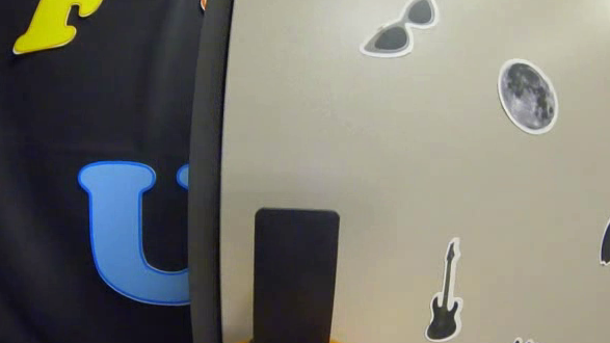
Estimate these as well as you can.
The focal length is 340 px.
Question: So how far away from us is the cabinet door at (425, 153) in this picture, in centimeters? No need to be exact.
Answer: 15 centimeters

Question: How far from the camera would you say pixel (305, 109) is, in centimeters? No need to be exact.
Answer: 15 centimeters

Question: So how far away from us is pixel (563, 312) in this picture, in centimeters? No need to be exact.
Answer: 15 centimeters

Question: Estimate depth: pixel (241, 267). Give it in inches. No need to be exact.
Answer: 6 inches

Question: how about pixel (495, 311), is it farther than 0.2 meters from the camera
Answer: no

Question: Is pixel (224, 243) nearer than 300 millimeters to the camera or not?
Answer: yes

